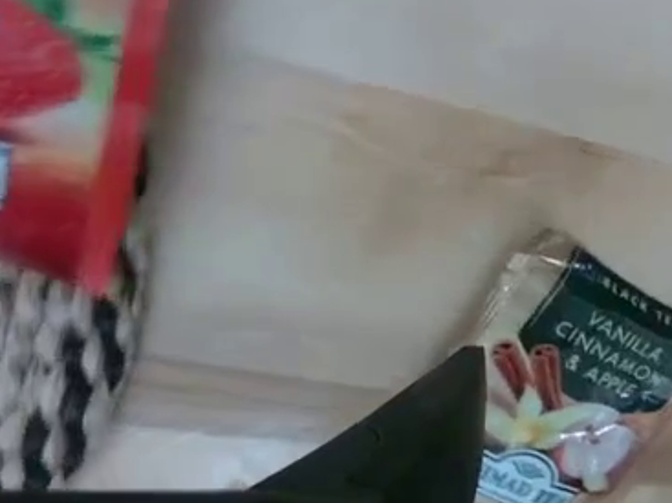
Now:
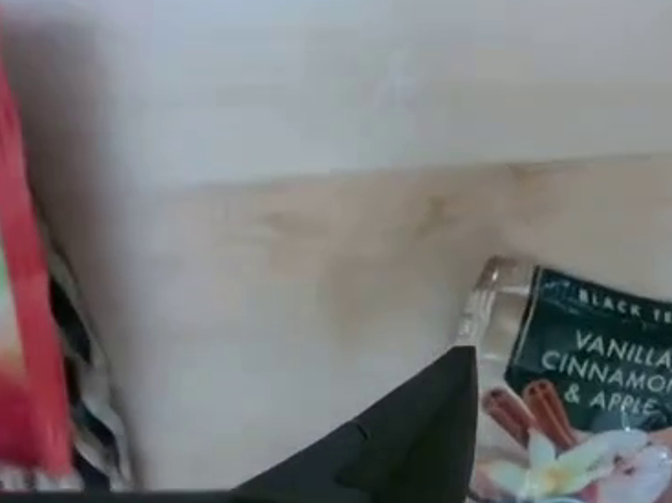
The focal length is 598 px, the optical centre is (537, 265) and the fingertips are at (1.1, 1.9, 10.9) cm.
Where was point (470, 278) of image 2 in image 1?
[517, 237]
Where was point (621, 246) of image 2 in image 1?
[643, 241]
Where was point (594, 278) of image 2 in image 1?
[613, 262]
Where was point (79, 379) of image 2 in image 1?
[128, 211]
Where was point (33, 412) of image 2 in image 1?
[83, 230]
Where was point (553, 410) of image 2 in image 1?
[551, 373]
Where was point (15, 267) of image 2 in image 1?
[122, 91]
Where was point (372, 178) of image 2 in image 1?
[454, 112]
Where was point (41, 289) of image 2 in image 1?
[138, 119]
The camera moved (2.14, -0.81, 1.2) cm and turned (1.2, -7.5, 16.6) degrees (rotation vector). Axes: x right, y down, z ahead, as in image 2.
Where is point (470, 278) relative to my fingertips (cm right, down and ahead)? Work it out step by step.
Match in image 1: (517, 237)
Lens distortion: small
Without the rotation = (517, 237) rotated by (-1.2, 7.5, -16.6) degrees = (589, 245)
Parallax in x = 589 − 470 = 119 px
Pixels from centre = 589 − 537 = 52 px
Depth = (focal length × move right − pixels from centre × move ahead) ÷ parallax = (598 × 2.14 − 52 × 1.2) ÷ 119 = (1279.72 − 62.4) ÷ 119 = 1217.32 ÷ 119 = 10.2 cm
Right of the camera = (x − centre x) × depth ÷ focal length = (470 − 537) × 10.2 ÷ 598 = -1.1 cm
Down from the camera = (y − centre y) × depth ÷ focal length = (278 − 265) × 10.2 ÷ 598 = 0.2 cm
From the fingertips = (right, down, depth) − fingertips = (-1.1, 0.2, 10.2) − (1.1, 1.9, 10.9) = (-2.2, -1.7, -0.7) cm
Would closing now pinch that exact spot? maybe
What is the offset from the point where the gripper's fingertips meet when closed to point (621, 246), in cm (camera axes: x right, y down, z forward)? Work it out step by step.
Match in image 1: (643, 241)
Lens distortion: small
Without the rotation = (643, 241) rotated by (-1.2, 7.5, -16.6) degrees = (715, 211)
Parallax in x = 715 − 621 = 94 px
Pixels from centre = 715 − 537 = 178 px
Depth = (focal length × move right − pixels from centre × move ahead) ÷ parallax = (598 × 2.14 − 178 × 1.2) ÷ 94 = (1279.72 − 213.6) ÷ 94 = 1066.12 ÷ 94 = 11.3 cm
Right of the camera = (x − centre x) × depth ÷ focal length = (621 − 537) × 11.3 ÷ 598 = 1.6 cm
Down from the camera = (y − centre y) × depth ÷ focal length = (246 − 265) × 11.3 ÷ 598 = -0.4 cm
From the fingertips = (right, down, depth) − fingertips = (1.6, -0.4, 11.3) − (1.1, 1.9, 10.9) = (0.5, -2.3, 0.4) cm
Would closing now pinch that exact spot? no
